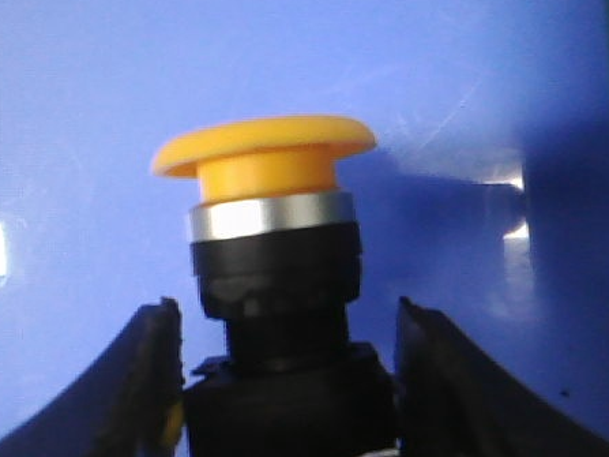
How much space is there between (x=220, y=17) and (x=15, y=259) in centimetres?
8.2

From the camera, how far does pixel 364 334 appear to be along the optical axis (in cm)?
15.4

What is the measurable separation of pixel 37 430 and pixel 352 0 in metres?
0.115

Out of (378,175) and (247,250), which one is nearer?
(247,250)

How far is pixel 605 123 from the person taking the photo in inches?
5.58

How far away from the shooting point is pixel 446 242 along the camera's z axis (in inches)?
5.90

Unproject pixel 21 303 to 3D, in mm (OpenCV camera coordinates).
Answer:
(-73, 19, 173)

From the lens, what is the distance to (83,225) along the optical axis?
6.66 inches

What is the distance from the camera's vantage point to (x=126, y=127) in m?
0.167

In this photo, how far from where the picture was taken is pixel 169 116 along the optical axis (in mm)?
164

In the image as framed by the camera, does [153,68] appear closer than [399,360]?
No

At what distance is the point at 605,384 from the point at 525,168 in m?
0.047

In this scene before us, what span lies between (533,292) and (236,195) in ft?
0.242

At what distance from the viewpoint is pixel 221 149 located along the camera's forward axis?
10.4 cm

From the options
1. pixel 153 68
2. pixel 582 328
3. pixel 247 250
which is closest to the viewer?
pixel 247 250

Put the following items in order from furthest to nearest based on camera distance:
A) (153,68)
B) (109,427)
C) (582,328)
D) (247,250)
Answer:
1. (153,68)
2. (582,328)
3. (247,250)
4. (109,427)

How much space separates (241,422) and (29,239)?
0.097m

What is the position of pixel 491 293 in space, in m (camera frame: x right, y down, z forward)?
(0.040, 0.014, 0.147)

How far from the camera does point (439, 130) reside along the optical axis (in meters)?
0.150

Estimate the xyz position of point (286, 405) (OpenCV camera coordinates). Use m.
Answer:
(-0.003, 0.026, 0.101)

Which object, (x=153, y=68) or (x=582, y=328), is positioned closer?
(x=582, y=328)

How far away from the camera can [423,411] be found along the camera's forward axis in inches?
4.17

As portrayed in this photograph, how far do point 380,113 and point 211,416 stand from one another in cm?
8.1
